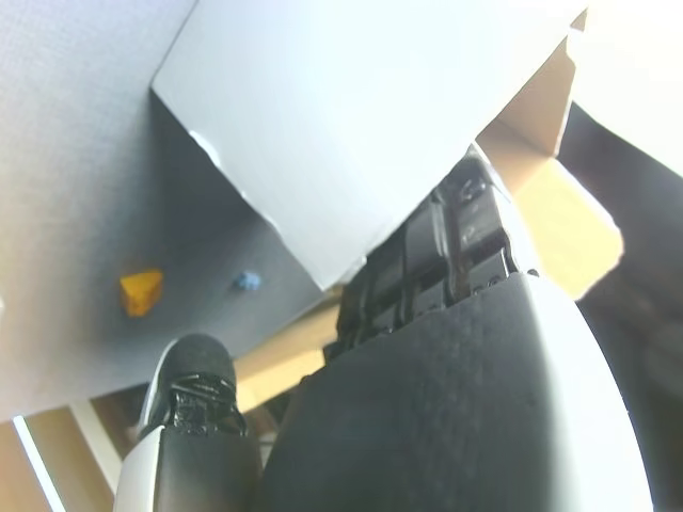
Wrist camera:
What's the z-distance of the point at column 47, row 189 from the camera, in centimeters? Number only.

20.3

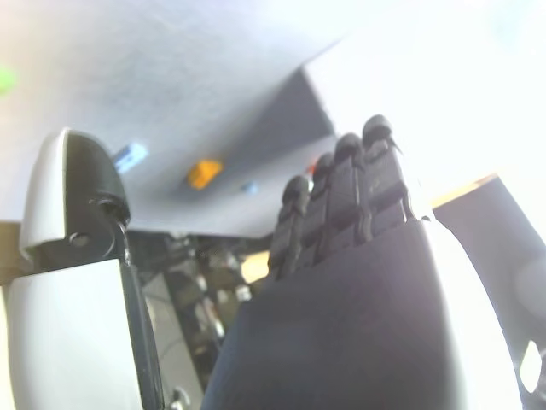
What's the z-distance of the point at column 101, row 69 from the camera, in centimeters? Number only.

19.2

